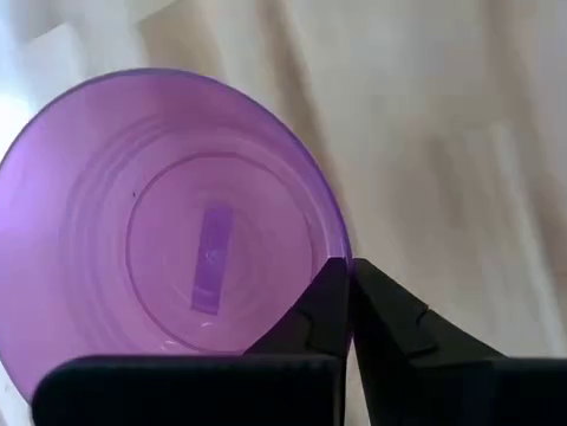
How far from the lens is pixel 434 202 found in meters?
0.192

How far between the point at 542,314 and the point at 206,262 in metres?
0.167

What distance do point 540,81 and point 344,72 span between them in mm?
94

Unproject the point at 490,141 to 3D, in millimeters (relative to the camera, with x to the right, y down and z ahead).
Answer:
(102, -35, 180)

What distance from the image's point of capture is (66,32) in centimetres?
25.1

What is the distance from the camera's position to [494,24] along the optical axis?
173 millimetres

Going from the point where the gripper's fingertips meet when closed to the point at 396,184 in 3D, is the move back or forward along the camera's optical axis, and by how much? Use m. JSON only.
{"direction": "forward", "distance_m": 0.089}

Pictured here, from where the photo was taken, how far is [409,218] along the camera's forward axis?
0.648ft

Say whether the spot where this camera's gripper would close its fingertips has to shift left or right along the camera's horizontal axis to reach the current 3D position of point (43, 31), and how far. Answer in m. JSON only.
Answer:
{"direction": "left", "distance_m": 0.172}

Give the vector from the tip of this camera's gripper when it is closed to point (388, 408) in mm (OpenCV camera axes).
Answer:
(0, 16, -39)

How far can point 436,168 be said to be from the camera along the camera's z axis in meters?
0.190

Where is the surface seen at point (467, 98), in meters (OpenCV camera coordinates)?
(0.090, -0.056, 0.181)

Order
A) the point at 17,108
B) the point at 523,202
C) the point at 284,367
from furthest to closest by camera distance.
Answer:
the point at 17,108 → the point at 523,202 → the point at 284,367

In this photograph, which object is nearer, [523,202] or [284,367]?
[284,367]

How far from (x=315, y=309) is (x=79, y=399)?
0.147 feet

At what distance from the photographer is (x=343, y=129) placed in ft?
0.665

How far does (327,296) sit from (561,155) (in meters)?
0.159

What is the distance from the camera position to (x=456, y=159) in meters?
0.186

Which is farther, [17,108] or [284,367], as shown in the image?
[17,108]

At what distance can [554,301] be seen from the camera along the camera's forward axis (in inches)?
7.05

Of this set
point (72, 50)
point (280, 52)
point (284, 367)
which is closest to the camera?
point (284, 367)

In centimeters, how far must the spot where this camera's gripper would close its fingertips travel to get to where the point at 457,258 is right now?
11.0

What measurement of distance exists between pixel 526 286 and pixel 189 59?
0.725 feet

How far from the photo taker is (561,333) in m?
0.180

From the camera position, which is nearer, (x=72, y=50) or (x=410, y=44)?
(x=410, y=44)

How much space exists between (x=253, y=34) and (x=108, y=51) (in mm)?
96

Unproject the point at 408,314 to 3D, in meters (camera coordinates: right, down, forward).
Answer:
(0.023, 0.019, 0.070)
